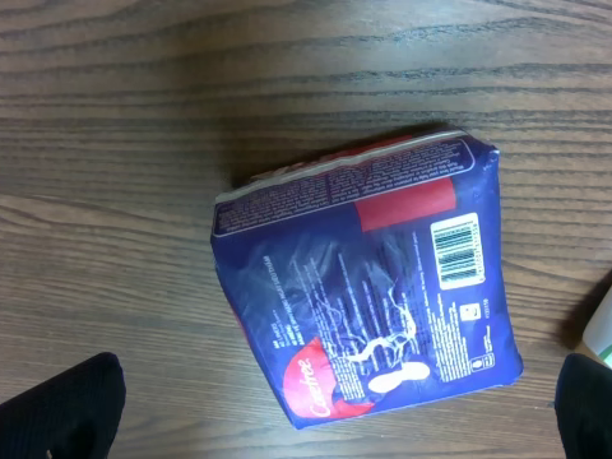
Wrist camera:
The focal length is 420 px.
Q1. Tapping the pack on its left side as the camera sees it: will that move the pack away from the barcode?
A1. No.

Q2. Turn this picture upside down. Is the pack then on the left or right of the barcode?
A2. Right.

